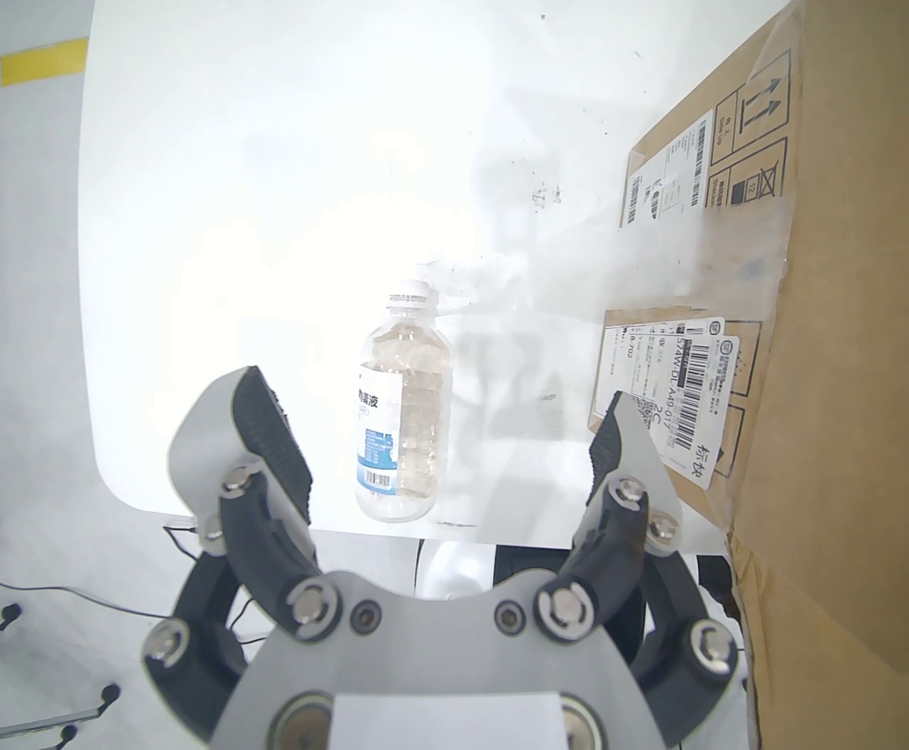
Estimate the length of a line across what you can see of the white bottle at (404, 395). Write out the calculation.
Actual size: about 18.2 cm
Edge pixels: (400, 521), (408, 279)
Size in the image = sqrt((408 - 400)^2 + (521 - 279)^2) = 242 px
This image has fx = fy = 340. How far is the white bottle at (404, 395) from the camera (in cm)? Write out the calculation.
Depth = focal length * actual size / size in the image = 340 * 18.2 / 242 = 25.6 cm
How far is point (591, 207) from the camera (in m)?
0.275
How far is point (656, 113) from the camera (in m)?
0.261
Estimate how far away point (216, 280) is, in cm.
28.8
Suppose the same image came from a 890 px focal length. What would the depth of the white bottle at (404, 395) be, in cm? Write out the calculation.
Depth = focal length * actual size / size in the image = 890 * 18.2 / 242 = 66.9 cm
